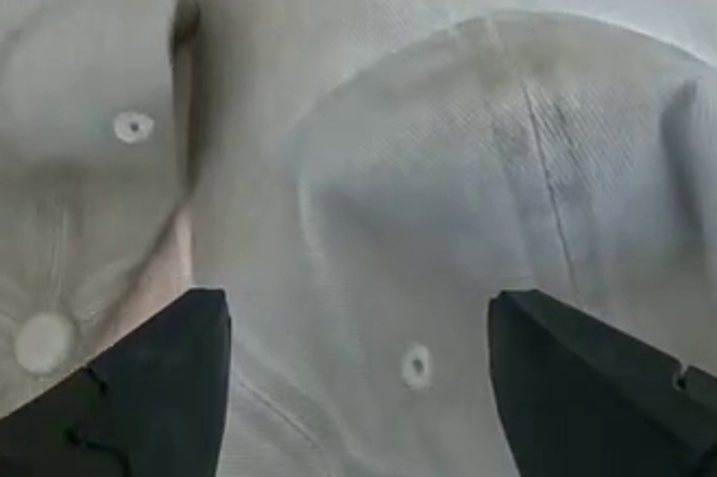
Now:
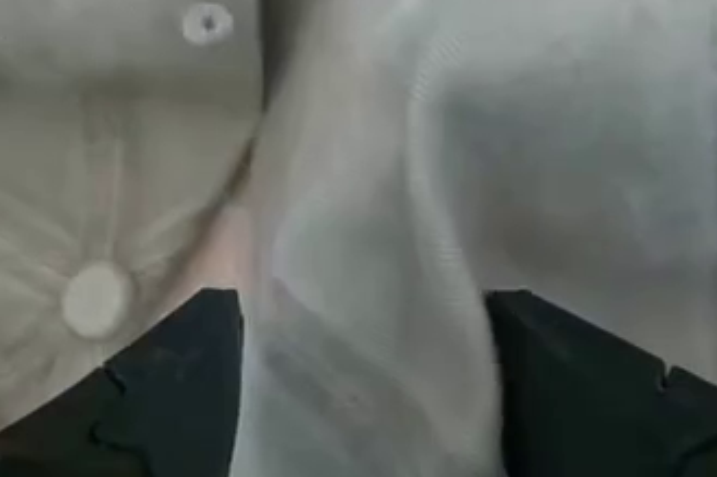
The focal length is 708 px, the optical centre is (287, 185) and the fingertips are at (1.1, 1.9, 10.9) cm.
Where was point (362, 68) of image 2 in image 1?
[271, 158]
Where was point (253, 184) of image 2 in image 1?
[178, 247]
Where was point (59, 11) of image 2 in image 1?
[18, 116]
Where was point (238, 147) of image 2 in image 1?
[162, 218]
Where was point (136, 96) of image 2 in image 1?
[79, 179]
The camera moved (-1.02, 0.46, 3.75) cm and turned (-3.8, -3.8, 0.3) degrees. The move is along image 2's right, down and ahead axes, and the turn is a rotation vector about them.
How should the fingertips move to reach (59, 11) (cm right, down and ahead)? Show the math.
Same point in image 1: (18, 116)
Lens distortion: small
Without the rotation = (18, 116) rotated by (3.8, 3.8, -0.3) degrees = (68, 72)
Parallax in y = 72 - 11 = 61 px
Pixels from centre = 72 - 185 = -113 px
Depth = (focal length * move down - pixels from centre * move ahead) / parallax = (708 * 0.46 - (-113) * 3.75) / 61 = (325.68 - (-423.75)) / 61 = 749.43 / 61 = 12.3 cm
Right of the camera = (x - centre x) * depth / focal length = (59 - 287) * 12.3 / 708 = -4.0 cm
Down from the camera = (y - centre y) * depth / focal length = (11 - 185) * 12.3 / 708 = -3.0 cm
Offset = (right, down, depth) - fingertips = (-4.0, -3.0, 12.3) - (1.1, 1.9, 10.9) = (-5.1, -4.9, 1.4) cm
Between the fingers? no
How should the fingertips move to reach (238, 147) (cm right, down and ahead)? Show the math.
Same point in image 1: (162, 218)
Lens distortion: small
Without the rotation = (162, 218) rotated by (3.8, 3.8, -0.3) degrees = (210, 171)
Parallax in x = 210 - 238 = -28 px
Pixels from centre = 210 - 287 = -77 px
Depth = (focal length * move right - pixels from centre * move ahead) / parallax = (708 * (-1.02) - (-77) * 3.75) / (-28) = (-722.16 - (-288.75)) / (-28) = -433.41 / (-28) = 15.5 cm
Right of the camera = (x - centre x) * depth / focal length = (238 - 287) * 15.5 / 708 = -1.1 cm
Down from the camera = (y - centre y) * depth / focal length = (147 - 185) * 15.5 / 708 = -0.8 cm
Offset = (right, down, depth) - fingertips = (-1.1, -0.8, 15.5) - (1.1, 1.9, 10.9) = (-2.2, -2.7, 4.6) cm
Between the fingers? no
